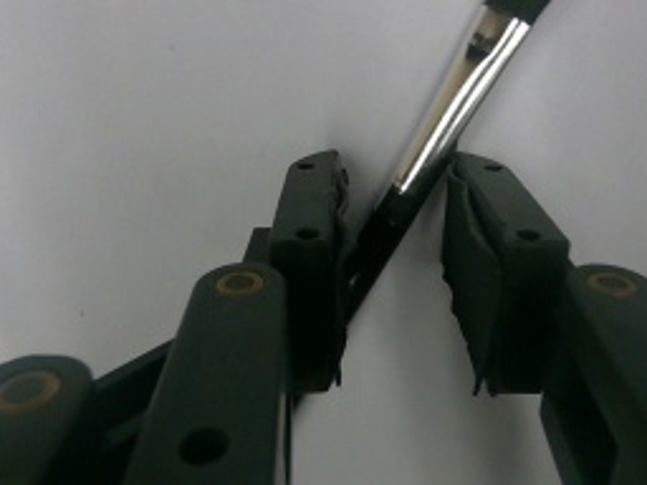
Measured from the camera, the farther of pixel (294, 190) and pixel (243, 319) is pixel (294, 190).
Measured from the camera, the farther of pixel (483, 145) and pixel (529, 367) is pixel (483, 145).
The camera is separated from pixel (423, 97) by 4.1 in.
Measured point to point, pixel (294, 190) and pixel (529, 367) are 1.8 in apart.
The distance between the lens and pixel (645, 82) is 3.8 in.
